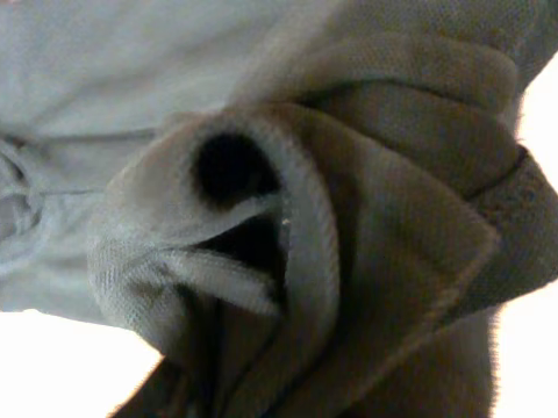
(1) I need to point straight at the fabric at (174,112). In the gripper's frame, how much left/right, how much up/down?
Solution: 2.9 cm left and 3.7 cm up
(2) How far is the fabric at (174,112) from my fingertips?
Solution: approximately 12.6 cm
